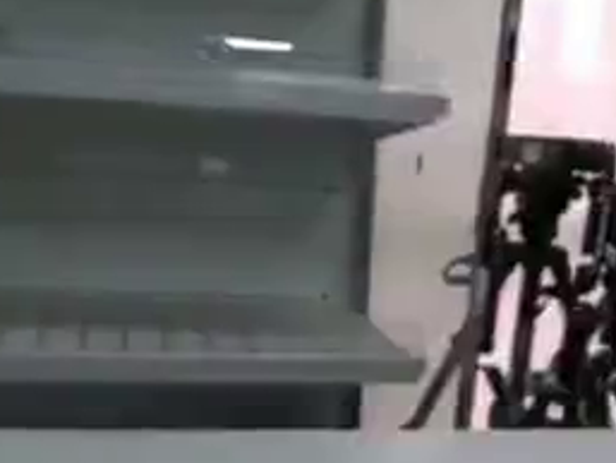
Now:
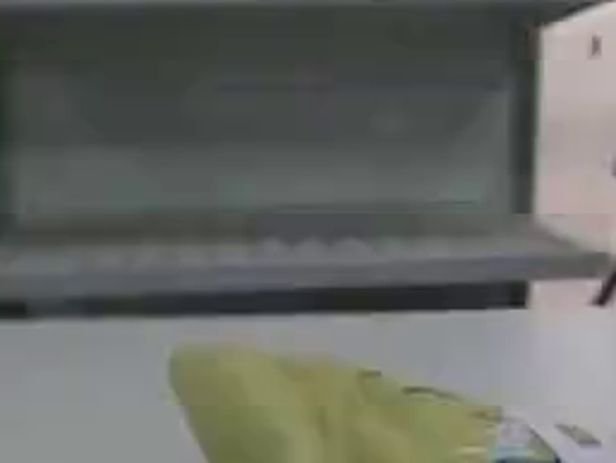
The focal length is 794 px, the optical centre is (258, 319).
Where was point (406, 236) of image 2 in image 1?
[238, 331]
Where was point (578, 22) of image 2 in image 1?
[413, 136]
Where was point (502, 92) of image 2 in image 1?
[341, 195]
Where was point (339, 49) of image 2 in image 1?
[186, 142]
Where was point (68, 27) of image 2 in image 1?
out of view
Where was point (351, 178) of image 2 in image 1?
[193, 268]
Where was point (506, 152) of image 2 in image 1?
[344, 252]
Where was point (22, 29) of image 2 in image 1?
out of view
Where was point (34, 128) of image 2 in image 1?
out of view
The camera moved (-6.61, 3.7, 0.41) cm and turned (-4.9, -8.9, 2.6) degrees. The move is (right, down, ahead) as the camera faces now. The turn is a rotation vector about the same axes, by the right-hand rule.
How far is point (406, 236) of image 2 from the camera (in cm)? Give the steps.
Same point in image 1: (238, 331)
Lens distortion: small
With the camera's turn undone = (238, 331) rotated by (4.9, 8.9, -2.6) degrees = (361, 261)
Shift in x = 361 - 406 = -45 px
Pixels from centre = 361 - 258 = 103 px
Depth = (focal length · move right - pixels from centre · move ahead) / shift = (794 · (-6.61) - 103 · 0.41) / (-45) = (-5248.34 - 42.23) / (-45) = -5290.57 / (-45) = 117.6 cm
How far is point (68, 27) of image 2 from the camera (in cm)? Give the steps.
Same point in image 1: out of view, so can't triangulate
Depth ≈ 129.2 cm
